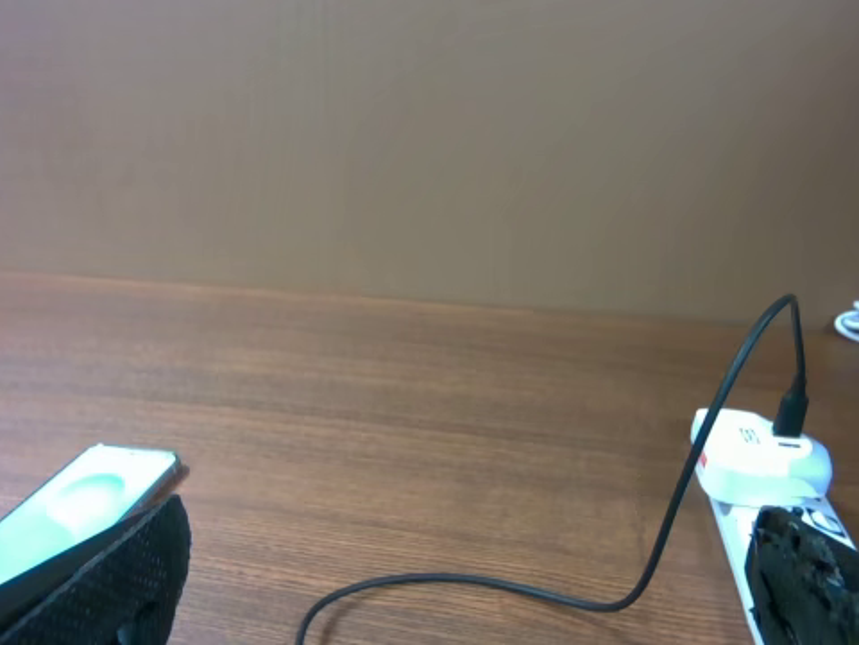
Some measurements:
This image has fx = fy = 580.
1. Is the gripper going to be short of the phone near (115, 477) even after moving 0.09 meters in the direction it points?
Yep
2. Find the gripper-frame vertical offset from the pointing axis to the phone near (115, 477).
0.171 meters down
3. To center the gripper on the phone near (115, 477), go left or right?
Left
